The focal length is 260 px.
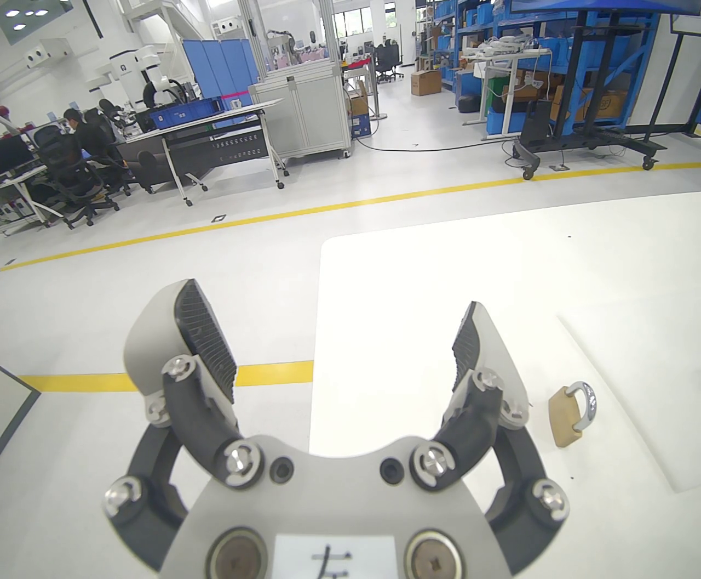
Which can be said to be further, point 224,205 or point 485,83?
point 485,83

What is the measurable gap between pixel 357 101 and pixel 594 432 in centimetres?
421.9

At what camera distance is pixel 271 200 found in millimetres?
2501

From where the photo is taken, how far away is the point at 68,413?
1230 mm

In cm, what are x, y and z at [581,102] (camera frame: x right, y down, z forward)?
(228.9, -177.4, 225.2)

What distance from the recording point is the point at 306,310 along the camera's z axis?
4.694 ft

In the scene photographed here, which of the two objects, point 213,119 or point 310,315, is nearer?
point 310,315

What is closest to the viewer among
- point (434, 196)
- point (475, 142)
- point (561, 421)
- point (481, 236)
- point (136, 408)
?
point (561, 421)

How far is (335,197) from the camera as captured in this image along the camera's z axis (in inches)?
91.24

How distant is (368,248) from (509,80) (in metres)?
3.617

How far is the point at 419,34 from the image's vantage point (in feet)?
18.889

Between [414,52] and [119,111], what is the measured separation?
21.518 feet

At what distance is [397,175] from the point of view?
96.38 inches

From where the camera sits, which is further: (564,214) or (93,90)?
(93,90)

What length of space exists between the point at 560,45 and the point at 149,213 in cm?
449.6

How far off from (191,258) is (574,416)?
229.3cm

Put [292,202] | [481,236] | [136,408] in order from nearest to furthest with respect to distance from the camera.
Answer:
[481,236], [136,408], [292,202]

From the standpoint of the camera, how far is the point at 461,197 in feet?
6.553

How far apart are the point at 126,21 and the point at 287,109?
206.03 inches

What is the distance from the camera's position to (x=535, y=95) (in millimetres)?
2547

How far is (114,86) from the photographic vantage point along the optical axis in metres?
2.964

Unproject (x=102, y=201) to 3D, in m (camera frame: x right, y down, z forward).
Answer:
(-3.367, -1.252, 3.516)

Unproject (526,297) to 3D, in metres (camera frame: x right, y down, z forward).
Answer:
(0.246, 0.011, 0.338)
